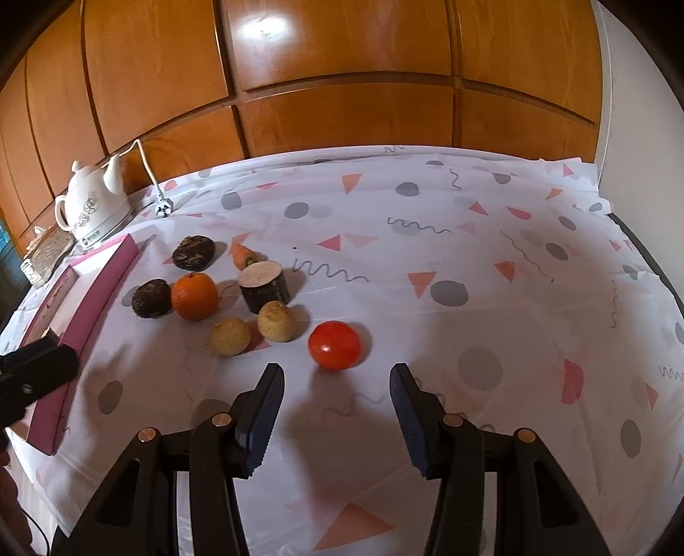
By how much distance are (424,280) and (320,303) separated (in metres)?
0.083

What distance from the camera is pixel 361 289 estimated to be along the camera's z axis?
7.86 inches

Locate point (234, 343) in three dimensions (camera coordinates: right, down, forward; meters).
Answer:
(-0.064, 0.028, 0.158)

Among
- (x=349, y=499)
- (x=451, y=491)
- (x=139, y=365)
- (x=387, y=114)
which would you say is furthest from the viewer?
(x=387, y=114)

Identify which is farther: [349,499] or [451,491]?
[349,499]

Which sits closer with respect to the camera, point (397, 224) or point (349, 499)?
point (349, 499)

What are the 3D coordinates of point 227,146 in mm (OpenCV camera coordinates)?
(-207, -291, 415)

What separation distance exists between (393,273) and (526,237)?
174mm

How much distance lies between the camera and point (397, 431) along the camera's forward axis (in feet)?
0.401

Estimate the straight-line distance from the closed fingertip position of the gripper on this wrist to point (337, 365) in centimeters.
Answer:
1.5

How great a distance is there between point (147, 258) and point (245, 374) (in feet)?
0.777

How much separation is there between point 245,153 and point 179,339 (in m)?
0.403

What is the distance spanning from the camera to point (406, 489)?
0.323ft

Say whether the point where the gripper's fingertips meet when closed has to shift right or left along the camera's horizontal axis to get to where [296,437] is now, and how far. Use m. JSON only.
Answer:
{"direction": "left", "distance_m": 0.022}

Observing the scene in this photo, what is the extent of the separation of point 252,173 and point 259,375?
0.394 meters

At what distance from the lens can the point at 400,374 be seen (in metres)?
0.109

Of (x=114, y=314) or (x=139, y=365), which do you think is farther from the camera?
(x=114, y=314)

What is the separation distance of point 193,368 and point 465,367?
179mm

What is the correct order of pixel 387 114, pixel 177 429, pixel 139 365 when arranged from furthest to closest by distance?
pixel 387 114
pixel 139 365
pixel 177 429

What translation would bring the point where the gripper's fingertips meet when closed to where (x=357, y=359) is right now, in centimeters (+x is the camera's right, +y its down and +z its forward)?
(1.1, -0.2, 1.8)

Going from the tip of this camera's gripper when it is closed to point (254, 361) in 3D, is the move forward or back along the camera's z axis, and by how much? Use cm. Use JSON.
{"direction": "forward", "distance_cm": 3.2}

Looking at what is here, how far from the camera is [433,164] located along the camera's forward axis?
0.365 m

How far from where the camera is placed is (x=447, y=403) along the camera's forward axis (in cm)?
12.9

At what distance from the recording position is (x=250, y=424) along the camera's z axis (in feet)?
0.242

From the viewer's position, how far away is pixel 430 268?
0.210 metres

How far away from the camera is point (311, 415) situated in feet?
0.439

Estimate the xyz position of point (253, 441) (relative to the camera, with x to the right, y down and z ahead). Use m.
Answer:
(-0.025, 0.044, 0.069)
